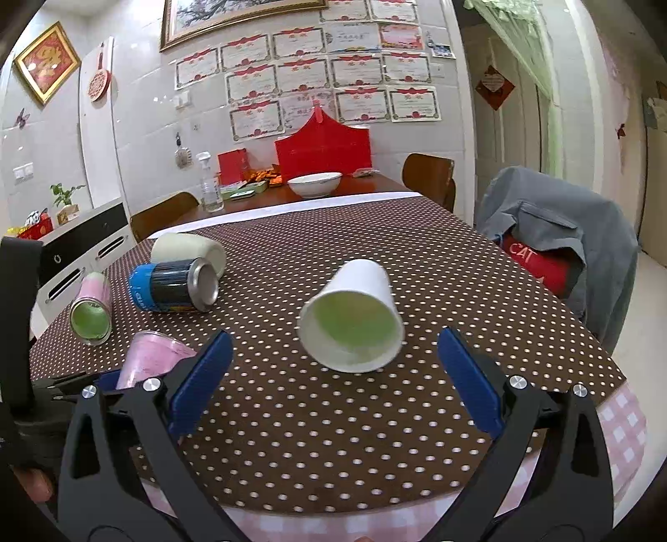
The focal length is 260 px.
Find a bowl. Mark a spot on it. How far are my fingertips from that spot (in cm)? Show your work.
Where the fingertips would meet: pixel (336, 328), depth ≈ 12.9 cm
Bowl: pixel (318, 185), depth ≈ 72.6 cm
Ahead = object depth - fingertip depth = 72.6 - 12.9 = 59.7 cm
Right of the fingertips ≈ -4.9 cm
Down from the fingertips ≈ -24.5 cm
Straight-line distance = √(ahead² + right² + down²) = √(59.7² + (-4.9)² + (-24.5)²) = 64.7 cm
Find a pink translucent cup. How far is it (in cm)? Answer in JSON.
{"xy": [154, 352], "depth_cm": 13.3}
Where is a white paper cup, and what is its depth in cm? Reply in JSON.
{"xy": [350, 326], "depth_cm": 20.3}
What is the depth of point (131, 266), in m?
0.46
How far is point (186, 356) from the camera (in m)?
0.14
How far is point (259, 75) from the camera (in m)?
1.04
